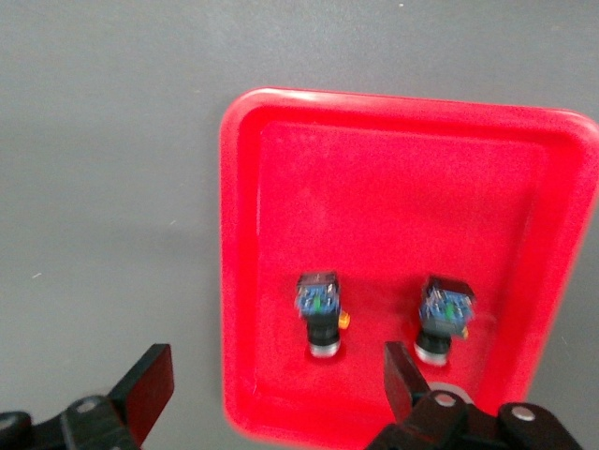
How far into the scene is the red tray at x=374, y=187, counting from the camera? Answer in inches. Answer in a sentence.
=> I'd say 11.4 in.
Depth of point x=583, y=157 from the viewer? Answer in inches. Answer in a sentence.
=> The depth is 9.4 in.
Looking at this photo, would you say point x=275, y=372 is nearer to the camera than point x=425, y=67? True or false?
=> False.
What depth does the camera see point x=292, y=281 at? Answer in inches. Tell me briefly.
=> Somewhere near 13.0 in.
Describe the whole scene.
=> A red tray with rounded corners sits on a plain grey surface. Inside it are two small, similar-looking components with black bodies, blue sections and silvery ends. The dark jaws of a gripper reach in from the bottom of the view.
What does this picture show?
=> A gripper's black jaws are near a red tray that holds two small black, blue and silver components on a grey surface.
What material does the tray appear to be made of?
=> Smooth, molded plastic
